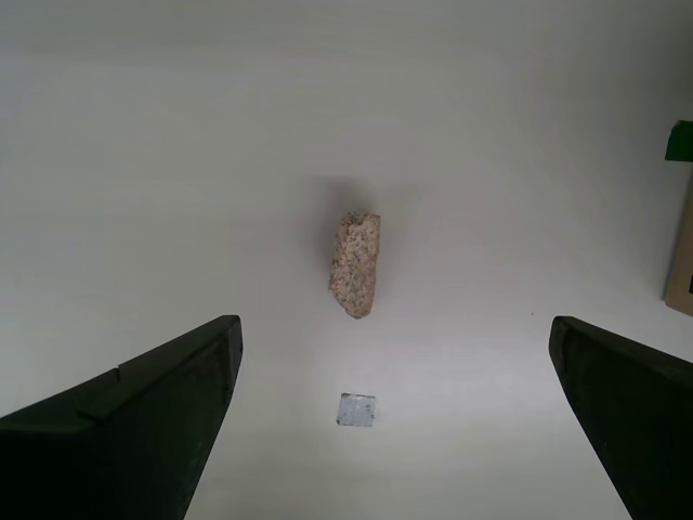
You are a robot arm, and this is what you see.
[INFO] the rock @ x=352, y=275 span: 6.0 cm
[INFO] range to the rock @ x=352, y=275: 24.4 cm
